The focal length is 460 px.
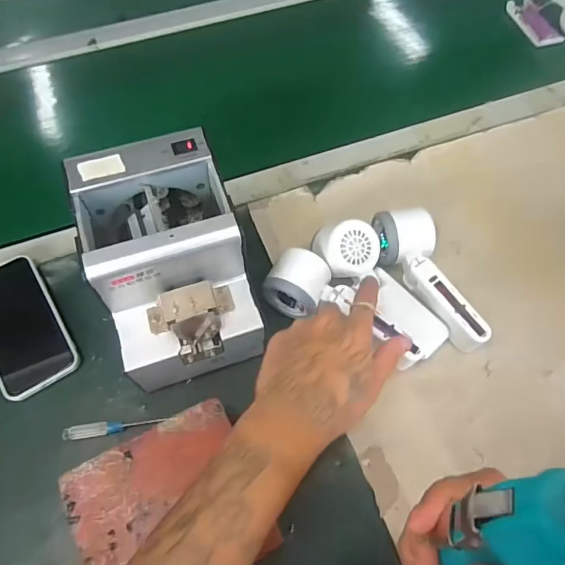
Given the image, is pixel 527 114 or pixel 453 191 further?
pixel 527 114

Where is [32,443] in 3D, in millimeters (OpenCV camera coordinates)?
(-237, 153, 441)

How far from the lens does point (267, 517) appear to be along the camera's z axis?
0.297 m

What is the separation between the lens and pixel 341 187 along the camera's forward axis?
0.565 m

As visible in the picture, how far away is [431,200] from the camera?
21.94 inches

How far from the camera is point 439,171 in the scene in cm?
57.2

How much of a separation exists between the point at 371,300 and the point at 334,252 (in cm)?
7.1

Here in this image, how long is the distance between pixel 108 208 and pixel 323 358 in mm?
236

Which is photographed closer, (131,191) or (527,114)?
(131,191)

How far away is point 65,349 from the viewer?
1.513 feet

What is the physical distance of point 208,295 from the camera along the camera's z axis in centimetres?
39.1

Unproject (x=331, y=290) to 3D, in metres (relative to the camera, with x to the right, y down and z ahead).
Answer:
(0.049, 0.008, 0.463)

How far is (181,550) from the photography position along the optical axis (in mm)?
275

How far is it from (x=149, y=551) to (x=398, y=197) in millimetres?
445

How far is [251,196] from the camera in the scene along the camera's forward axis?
0.567m

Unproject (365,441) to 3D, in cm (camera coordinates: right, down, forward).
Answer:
(7.7, 14.9, 43.4)

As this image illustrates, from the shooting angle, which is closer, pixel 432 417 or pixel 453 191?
pixel 432 417

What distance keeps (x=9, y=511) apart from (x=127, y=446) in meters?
0.141

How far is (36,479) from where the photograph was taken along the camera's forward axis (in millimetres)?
438

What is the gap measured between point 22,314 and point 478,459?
46.2 cm

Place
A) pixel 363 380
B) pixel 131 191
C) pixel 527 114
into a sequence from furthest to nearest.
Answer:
1. pixel 527 114
2. pixel 131 191
3. pixel 363 380

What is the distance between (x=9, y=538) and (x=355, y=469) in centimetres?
31.9

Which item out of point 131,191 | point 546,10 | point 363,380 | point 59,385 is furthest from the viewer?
point 546,10
